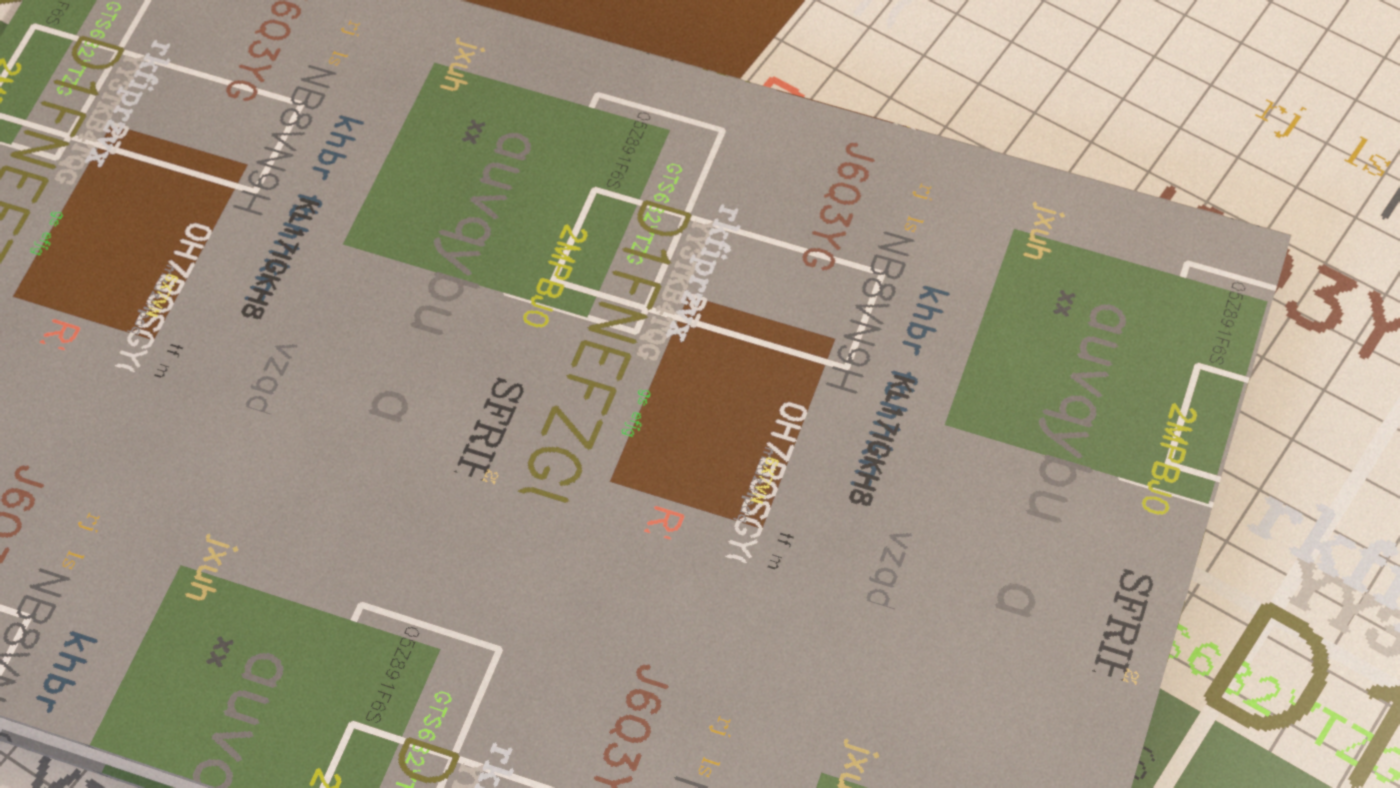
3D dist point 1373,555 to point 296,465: 0.168 m.
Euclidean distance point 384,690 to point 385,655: 0.006 m.
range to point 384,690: 0.411 m.
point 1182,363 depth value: 0.441 m.
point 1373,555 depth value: 0.436 m.
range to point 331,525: 0.425 m.
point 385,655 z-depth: 0.414 m.
